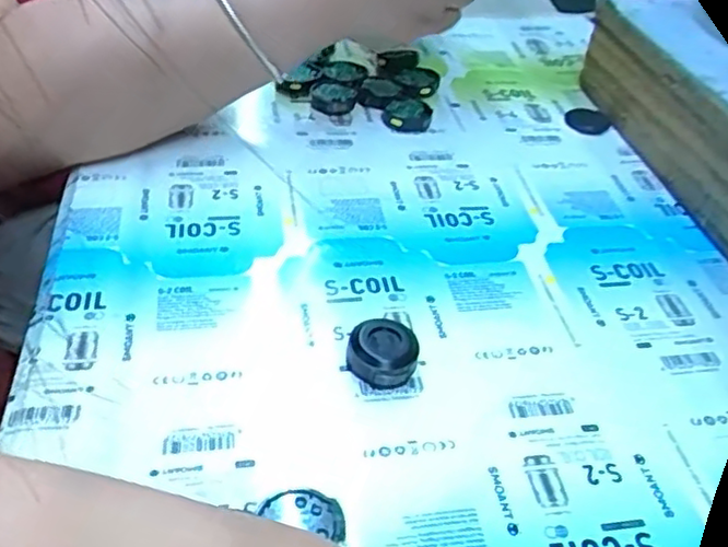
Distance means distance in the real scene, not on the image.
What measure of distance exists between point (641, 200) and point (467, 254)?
0.128 meters

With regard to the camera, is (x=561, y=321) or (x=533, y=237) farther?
(x=533, y=237)

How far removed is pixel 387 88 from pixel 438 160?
3.08 inches

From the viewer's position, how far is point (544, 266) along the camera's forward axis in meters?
0.371

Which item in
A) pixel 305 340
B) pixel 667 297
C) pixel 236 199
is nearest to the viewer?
pixel 305 340

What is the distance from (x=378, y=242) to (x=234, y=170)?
0.325 ft

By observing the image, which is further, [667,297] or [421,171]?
[421,171]

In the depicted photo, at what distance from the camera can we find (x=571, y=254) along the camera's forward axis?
1.244 feet

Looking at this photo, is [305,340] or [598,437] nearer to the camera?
[598,437]

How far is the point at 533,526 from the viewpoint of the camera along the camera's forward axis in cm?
25.6

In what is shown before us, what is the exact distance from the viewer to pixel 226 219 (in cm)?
37.4

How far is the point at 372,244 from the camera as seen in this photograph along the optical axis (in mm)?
375

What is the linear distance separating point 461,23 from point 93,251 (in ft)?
1.244

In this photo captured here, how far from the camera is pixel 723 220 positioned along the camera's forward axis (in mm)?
387

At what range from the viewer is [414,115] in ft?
1.535

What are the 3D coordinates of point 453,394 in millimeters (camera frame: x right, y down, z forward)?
(37, 50, 298)

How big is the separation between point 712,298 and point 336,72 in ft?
0.919

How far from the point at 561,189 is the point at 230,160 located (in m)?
0.196

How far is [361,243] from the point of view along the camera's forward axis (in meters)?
0.373

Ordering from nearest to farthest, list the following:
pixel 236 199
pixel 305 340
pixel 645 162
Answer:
pixel 305 340, pixel 236 199, pixel 645 162

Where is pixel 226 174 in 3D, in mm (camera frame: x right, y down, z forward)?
(-78, -56, 410)

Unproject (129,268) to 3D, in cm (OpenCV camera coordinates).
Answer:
(-11.1, -0.2, 34.2)

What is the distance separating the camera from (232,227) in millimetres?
373
